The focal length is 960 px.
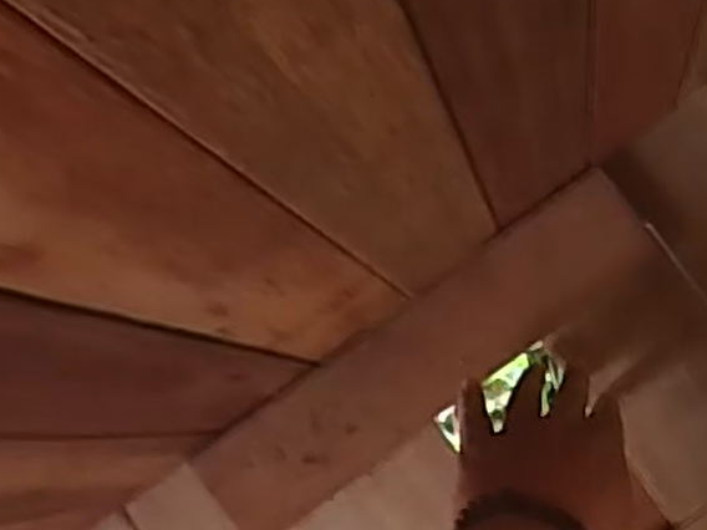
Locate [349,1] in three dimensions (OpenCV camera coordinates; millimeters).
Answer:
(2, -65, 260)

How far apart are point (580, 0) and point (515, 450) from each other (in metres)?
0.227

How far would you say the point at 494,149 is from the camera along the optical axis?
441mm

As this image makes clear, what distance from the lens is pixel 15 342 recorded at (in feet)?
1.081

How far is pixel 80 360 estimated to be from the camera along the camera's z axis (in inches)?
14.47

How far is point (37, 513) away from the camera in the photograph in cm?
50.8

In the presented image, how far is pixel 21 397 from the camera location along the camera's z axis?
14.65 inches

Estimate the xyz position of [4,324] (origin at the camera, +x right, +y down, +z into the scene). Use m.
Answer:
(-0.093, 0.019, 0.315)

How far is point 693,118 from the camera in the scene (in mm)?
567

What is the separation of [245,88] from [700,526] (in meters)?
0.397

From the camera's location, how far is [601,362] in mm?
559

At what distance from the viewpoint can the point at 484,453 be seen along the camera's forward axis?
47.4 cm

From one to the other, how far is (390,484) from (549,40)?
0.312m

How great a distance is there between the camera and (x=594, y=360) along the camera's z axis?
1.838 ft

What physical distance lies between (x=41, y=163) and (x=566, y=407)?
33.5 cm

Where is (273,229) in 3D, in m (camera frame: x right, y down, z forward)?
(-0.024, -0.011, 0.363)
